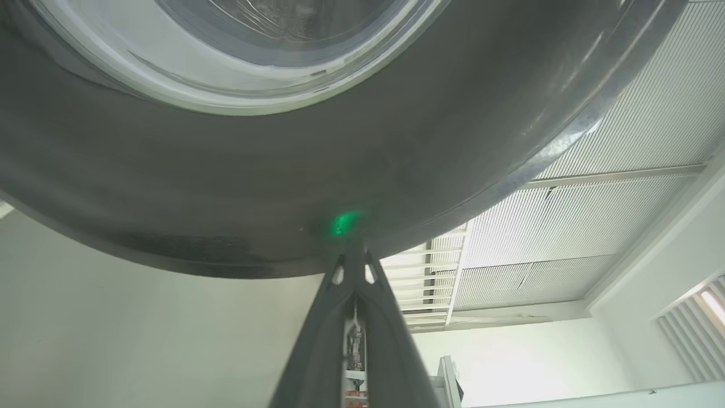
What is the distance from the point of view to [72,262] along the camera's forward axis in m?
0.41

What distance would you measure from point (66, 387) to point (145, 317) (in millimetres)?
161

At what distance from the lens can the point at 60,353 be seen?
375mm

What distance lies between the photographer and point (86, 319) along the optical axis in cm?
42.0

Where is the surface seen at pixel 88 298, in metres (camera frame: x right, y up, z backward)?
(-0.442, -0.158, -0.427)

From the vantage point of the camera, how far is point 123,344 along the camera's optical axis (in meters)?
0.48

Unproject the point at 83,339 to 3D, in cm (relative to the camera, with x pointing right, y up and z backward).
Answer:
(-43.7, -21.8, -41.1)

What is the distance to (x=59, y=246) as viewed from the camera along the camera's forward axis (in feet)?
1.30

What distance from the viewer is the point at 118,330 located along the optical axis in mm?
471

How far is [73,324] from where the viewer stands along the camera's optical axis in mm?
400

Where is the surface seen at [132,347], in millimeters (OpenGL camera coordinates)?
(-423, -271, -491)

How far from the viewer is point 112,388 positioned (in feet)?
1.46

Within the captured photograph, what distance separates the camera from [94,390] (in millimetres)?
414
